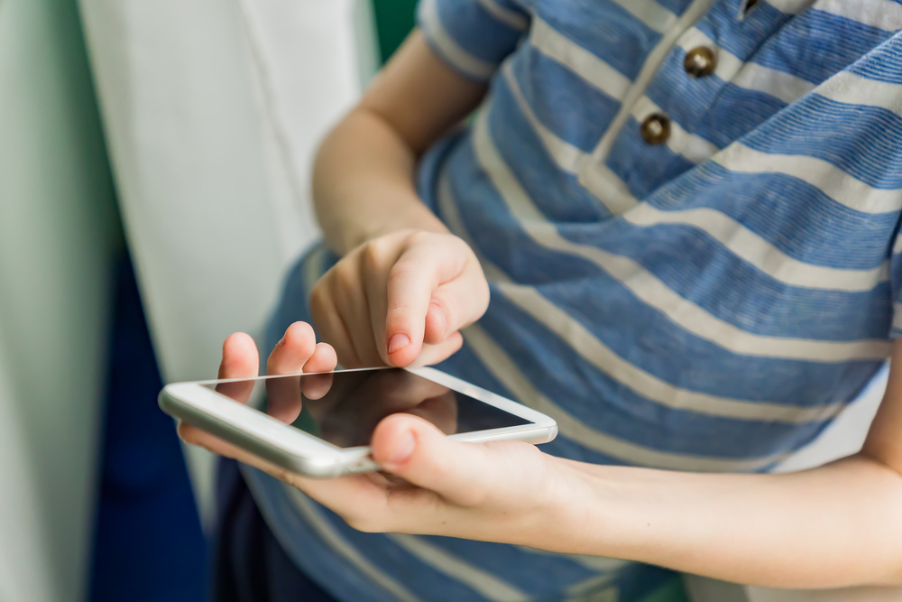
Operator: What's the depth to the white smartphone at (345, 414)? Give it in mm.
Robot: Depth: 332 mm.
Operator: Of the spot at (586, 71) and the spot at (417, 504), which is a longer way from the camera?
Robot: The spot at (586, 71), it's more distant.
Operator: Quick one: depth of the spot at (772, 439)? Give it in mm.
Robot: It's 456 mm away.
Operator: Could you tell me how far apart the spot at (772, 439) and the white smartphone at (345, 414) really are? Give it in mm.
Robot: 233 mm
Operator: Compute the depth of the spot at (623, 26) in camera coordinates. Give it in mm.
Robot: Maybe 441 mm.
